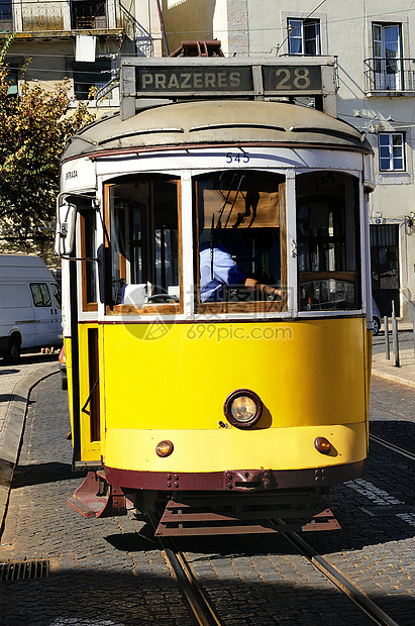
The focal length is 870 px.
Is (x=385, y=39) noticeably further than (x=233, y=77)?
Yes

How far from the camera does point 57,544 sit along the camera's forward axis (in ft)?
21.5

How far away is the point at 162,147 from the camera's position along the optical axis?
19.3 ft

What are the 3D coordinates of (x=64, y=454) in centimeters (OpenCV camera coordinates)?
(-169, 167, 1025)

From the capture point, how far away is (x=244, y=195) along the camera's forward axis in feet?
19.0

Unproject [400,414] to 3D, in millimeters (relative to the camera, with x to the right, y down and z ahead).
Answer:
(2698, 1420, 12172)

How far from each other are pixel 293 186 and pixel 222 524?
8.05ft

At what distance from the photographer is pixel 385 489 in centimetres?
789

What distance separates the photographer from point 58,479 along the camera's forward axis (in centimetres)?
901

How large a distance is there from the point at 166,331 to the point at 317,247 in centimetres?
119

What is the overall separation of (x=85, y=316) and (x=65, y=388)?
9.86 metres

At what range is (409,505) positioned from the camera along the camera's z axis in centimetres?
732

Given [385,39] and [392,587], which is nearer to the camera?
[392,587]

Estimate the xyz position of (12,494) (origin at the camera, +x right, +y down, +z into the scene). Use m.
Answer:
(-1.90, 1.77, 8.48)

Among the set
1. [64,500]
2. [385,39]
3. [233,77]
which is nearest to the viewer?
[233,77]

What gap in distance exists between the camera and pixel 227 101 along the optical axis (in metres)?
6.36

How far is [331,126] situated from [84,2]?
28.9 meters

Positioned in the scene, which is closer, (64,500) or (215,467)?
(215,467)

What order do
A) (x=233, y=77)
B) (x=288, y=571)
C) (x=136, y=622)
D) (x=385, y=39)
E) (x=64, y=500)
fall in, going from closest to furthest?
(x=136, y=622)
(x=288, y=571)
(x=233, y=77)
(x=64, y=500)
(x=385, y=39)

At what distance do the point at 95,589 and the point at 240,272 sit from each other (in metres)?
2.24

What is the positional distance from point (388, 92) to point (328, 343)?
2755cm

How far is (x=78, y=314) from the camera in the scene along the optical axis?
687 centimetres

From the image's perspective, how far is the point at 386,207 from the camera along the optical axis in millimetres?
31688
